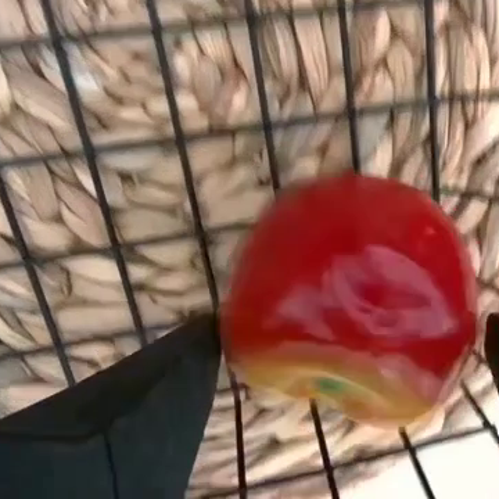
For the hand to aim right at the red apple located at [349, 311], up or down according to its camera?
up
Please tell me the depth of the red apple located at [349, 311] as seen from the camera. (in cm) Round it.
about 9 cm
